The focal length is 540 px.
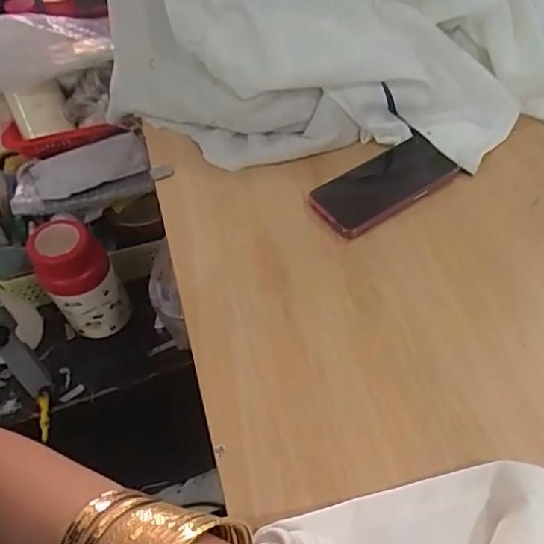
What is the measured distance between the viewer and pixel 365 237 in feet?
1.815

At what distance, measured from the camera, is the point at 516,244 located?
1.688 feet

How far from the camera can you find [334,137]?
62.2 cm

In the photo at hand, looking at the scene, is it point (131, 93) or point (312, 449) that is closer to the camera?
point (312, 449)

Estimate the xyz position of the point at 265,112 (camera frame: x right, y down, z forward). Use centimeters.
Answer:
(-0.4, -17.8, 63.1)

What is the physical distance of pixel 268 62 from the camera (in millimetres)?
655

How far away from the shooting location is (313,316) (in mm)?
496

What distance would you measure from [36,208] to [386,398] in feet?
2.372

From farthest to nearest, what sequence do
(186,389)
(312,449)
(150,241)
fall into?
(150,241)
(186,389)
(312,449)

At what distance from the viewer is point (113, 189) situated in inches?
37.63

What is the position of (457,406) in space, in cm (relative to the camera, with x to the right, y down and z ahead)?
(15.2, 11.1, 41.9)

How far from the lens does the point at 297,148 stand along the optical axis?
2.071ft

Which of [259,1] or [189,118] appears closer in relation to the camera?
[259,1]

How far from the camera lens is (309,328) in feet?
1.592

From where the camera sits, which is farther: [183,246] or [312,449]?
[183,246]

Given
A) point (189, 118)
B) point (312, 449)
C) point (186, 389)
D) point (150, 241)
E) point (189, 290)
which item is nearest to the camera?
point (312, 449)

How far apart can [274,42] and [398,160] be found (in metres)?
0.194

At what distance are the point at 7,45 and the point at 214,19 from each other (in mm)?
633

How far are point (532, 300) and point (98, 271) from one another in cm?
63.3

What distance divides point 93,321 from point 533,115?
0.722 meters

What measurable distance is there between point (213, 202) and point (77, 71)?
0.604 metres

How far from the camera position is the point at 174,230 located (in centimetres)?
59.4

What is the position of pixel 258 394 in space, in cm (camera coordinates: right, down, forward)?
(-1.0, 10.3, 45.0)
